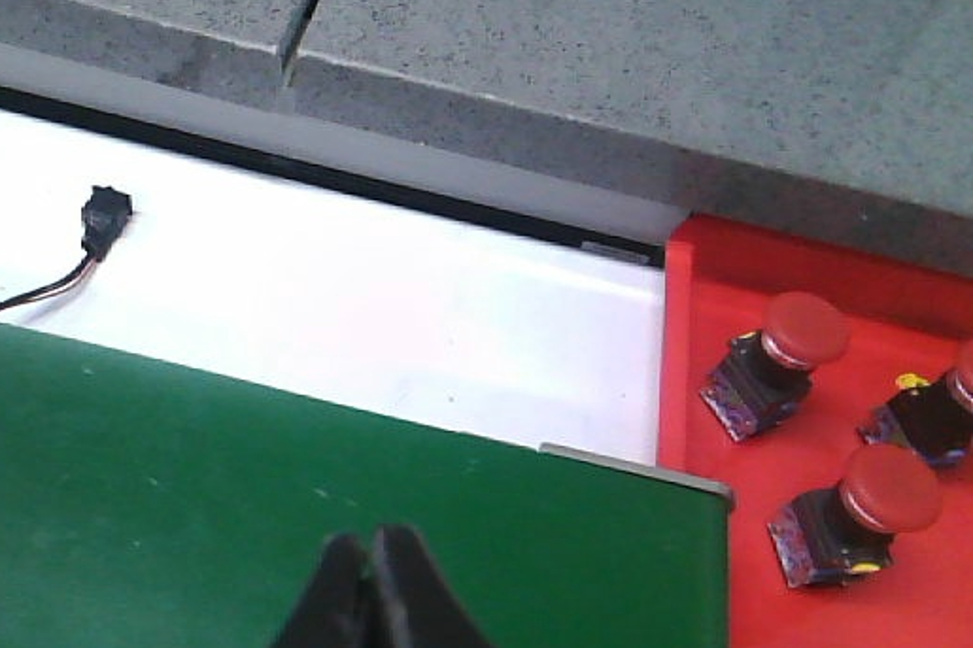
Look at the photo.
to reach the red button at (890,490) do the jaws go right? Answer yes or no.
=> yes
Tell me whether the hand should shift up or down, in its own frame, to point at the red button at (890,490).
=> down
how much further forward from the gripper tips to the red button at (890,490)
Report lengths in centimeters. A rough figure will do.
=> 22 cm
